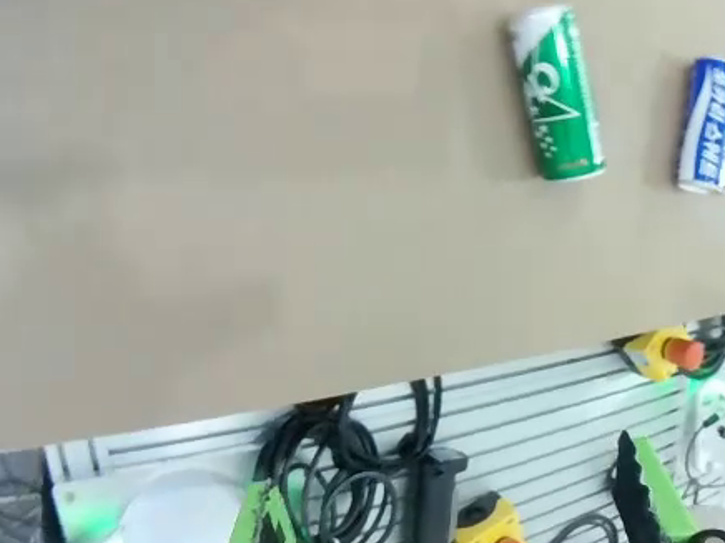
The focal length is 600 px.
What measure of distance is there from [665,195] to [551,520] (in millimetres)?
472

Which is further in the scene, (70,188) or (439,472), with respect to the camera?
(439,472)

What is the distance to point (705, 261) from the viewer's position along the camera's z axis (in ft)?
1.93

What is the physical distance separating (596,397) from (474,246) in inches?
15.67

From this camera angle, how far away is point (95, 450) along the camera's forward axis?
1.603 feet

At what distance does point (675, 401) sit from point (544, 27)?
2.142 ft

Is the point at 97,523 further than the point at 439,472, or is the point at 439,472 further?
the point at 439,472

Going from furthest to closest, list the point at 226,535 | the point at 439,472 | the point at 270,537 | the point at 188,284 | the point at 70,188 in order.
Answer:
1. the point at 439,472
2. the point at 226,535
3. the point at 188,284
4. the point at 70,188
5. the point at 270,537

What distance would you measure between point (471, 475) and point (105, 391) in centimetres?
46.1

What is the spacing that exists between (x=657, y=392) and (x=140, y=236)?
0.73 m

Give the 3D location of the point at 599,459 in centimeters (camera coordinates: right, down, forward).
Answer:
(32.7, 26.1, 76.6)

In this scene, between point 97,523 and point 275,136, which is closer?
point 275,136

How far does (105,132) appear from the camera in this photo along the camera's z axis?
1.132ft

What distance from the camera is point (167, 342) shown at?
0.38m

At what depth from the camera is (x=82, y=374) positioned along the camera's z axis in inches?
14.32

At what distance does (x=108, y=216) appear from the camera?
0.36 metres

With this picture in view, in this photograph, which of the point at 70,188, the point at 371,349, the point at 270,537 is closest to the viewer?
the point at 270,537

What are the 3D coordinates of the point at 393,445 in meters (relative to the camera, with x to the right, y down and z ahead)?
(0.031, 0.184, 0.619)

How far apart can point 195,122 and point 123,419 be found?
7.91 inches

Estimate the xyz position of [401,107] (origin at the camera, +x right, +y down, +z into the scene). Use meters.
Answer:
(0.026, -0.118, 0.419)

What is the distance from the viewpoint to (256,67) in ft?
1.23

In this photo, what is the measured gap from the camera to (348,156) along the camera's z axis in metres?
0.41

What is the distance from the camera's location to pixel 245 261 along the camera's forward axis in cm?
39.6
